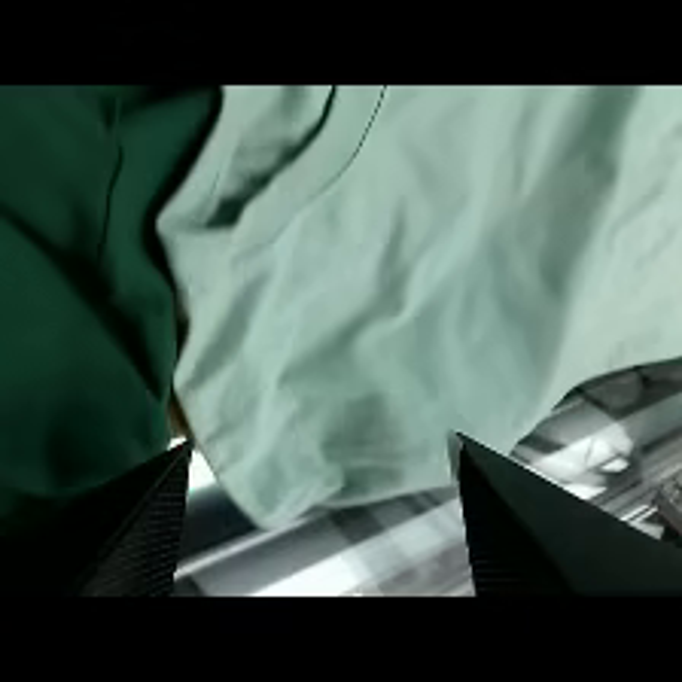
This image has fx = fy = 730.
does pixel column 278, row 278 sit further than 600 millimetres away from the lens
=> nope
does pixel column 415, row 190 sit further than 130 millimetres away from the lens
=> yep
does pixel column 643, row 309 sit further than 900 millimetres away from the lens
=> nope
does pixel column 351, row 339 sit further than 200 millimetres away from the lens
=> yep
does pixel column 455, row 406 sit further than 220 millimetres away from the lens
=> yep
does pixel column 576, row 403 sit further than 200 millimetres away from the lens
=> yep
